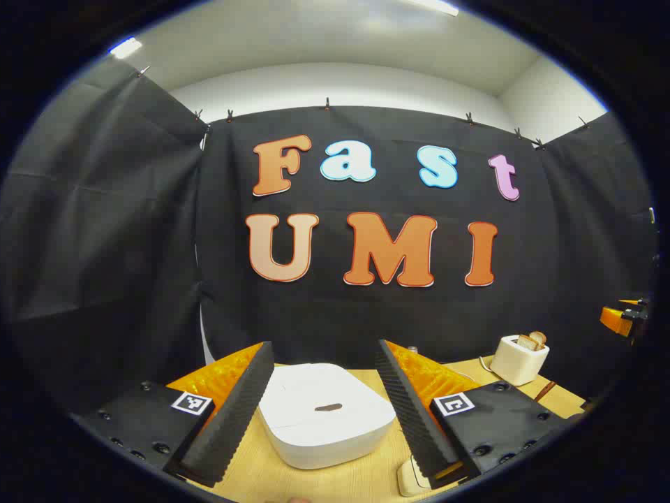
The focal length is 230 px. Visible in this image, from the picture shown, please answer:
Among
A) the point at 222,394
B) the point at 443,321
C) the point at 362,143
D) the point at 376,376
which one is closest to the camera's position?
the point at 222,394

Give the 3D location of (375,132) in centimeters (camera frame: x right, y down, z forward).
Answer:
(19.5, -62.0, 88.2)

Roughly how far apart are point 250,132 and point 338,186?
1.968 ft

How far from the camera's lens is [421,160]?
854 mm

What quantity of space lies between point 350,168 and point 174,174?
0.793m

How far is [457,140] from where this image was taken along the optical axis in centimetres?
83.8

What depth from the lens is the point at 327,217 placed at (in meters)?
0.882

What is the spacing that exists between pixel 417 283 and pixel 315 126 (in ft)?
3.017

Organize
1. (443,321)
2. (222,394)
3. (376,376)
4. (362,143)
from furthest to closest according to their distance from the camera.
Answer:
(362,143) → (443,321) → (376,376) → (222,394)

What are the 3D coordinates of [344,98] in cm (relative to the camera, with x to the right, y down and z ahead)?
(6.5, -92.2, 92.7)

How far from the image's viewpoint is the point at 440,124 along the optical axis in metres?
0.851

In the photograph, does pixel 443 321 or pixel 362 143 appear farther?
pixel 362 143

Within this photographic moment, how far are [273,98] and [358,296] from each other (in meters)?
1.276

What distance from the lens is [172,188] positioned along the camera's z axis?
2.495ft

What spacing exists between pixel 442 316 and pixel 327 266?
0.535 meters

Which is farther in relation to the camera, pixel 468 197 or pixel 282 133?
pixel 282 133

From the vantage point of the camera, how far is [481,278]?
0.797 meters

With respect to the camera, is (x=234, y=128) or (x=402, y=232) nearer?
(x=402, y=232)

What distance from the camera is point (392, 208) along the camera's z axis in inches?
33.67

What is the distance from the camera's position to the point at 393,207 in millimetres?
855

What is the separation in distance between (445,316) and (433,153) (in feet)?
2.646

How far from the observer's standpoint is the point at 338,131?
90.2 centimetres

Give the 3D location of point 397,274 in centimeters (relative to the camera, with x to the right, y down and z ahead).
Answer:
(24.4, 10.3, 84.1)
